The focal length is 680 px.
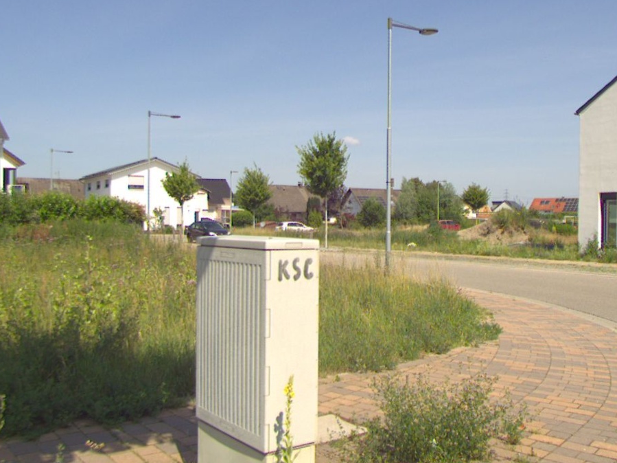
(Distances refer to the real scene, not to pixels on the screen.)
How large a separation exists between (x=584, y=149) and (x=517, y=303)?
58.3 feet

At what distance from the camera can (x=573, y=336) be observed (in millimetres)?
9455

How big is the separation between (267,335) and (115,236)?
19.5 m

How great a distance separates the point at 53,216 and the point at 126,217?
141 inches

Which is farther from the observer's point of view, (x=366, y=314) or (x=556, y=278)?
(x=556, y=278)

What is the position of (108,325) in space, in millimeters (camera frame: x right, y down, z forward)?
(-1780, 813, 6180)

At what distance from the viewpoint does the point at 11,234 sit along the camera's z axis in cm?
2684

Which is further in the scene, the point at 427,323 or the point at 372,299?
the point at 372,299

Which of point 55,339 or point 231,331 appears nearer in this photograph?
point 55,339

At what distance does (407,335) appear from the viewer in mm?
7801

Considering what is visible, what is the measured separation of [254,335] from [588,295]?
9.72 m

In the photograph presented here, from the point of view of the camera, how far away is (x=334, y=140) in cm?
3392

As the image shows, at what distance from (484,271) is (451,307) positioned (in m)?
10.9

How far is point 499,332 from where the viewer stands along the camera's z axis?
30.5ft

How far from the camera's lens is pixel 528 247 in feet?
95.6

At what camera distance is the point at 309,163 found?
1316 inches

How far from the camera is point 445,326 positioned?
29.4 ft

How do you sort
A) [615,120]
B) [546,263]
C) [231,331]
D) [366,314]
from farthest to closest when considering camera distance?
[615,120] → [546,263] → [366,314] → [231,331]

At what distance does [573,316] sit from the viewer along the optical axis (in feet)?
38.4

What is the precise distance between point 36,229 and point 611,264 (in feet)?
68.7

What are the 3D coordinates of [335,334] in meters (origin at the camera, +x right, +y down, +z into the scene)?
(0.29, 1.05, 7.24)

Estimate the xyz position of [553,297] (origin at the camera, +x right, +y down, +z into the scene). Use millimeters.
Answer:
(5280, 1370, 14459)

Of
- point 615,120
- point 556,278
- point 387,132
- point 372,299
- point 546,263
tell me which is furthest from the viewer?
point 615,120
